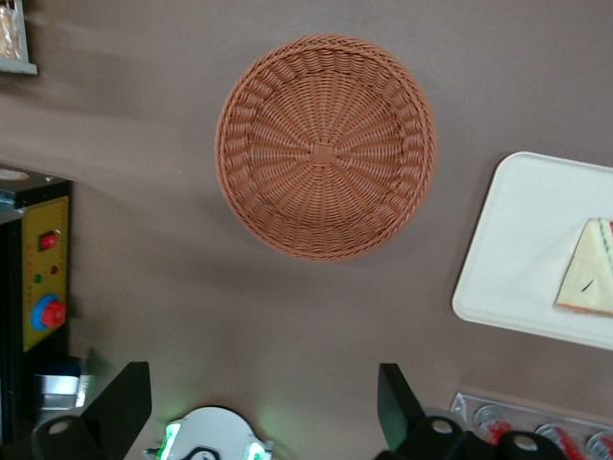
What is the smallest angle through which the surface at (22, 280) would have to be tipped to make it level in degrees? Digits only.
85
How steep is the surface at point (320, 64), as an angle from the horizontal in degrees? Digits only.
57
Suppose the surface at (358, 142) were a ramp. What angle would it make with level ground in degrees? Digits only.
1
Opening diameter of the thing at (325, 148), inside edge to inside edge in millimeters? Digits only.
275
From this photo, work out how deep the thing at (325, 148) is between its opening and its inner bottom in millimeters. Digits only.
50
